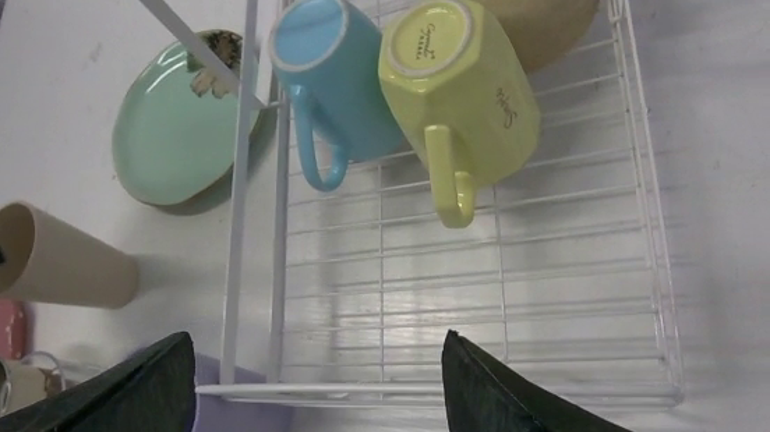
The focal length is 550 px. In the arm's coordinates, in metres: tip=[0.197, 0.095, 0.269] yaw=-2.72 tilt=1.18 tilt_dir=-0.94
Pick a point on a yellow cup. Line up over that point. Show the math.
Yellow cup: at (458, 94)
Going straight down, the gripper lands at: (506, 394)
Gap right in the image ≈ 0.013 m (as if seen from straight overhead; perspective puts the point's pixel left of the landing spot)
Gap up in the image ≈ 0.150 m
Image right, in the arm's axes = (cos(yaw), sin(yaw)) = (cos(-2.72), sin(-2.72)) = (-0.912, -0.409)
Image up, in the arm's axes = (-sin(yaw), cos(yaw)) = (0.409, -0.912)
Move = gap right * image right + gap up * image up = 0.013 * (-0.912, -0.409) + 0.150 * (0.409, -0.912) = (0.049, -0.142) m
Target = tip + move = (0.197, 0.095) + (0.049, -0.142) = (0.246, -0.047) m
Distance to move = sqrt(0.049^2 + (-0.142)^2) = 0.150 m
Lined up to begin with (within 0.02 m)? 0.150 >= 0.02, so no
